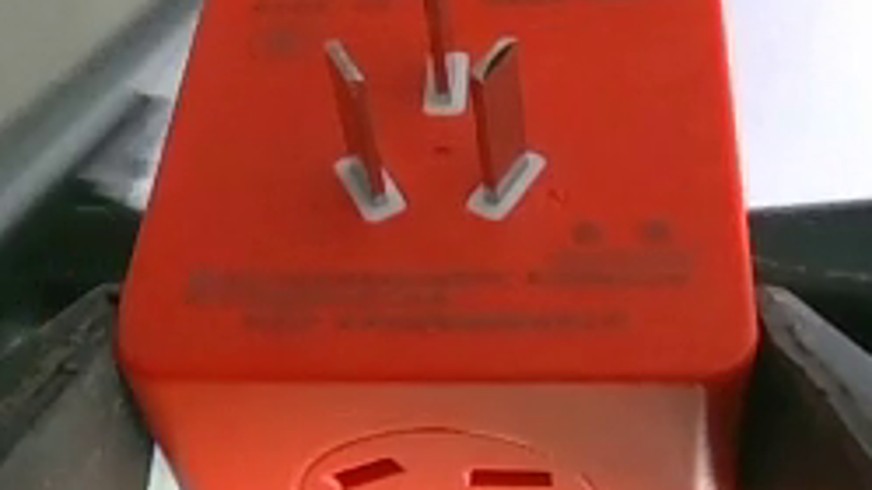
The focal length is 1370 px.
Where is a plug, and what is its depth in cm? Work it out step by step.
Location: (439, 302)
Endpoints: (131, 274), (751, 287)
Size in the image = √((751 − 131)² + (287 − 274)²) = 620 px
True size ≈ 5.8 cm
Depth = focal length × true size / size in the image = 1370 × 5.8 / 620 = 12.8 cm
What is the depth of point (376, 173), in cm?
13.1
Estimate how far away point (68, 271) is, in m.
0.532
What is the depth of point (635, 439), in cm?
12.6
